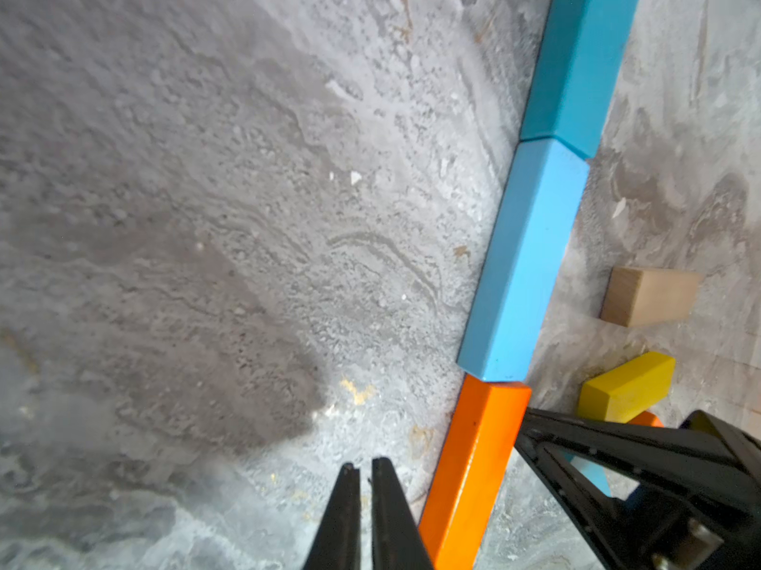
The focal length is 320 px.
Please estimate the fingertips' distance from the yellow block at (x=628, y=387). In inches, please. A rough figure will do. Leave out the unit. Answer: 7
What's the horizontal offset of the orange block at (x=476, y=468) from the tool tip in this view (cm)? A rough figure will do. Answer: right 5
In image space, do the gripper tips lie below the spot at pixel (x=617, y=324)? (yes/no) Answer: Yes
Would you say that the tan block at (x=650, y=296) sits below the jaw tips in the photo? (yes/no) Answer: No
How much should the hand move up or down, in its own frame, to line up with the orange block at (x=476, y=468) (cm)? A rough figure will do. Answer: down 3
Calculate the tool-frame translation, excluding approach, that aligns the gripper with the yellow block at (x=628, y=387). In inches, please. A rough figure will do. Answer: right 6; down 2
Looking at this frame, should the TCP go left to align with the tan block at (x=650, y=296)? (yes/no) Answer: No
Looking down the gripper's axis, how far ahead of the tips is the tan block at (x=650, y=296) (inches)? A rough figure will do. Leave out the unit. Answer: 4
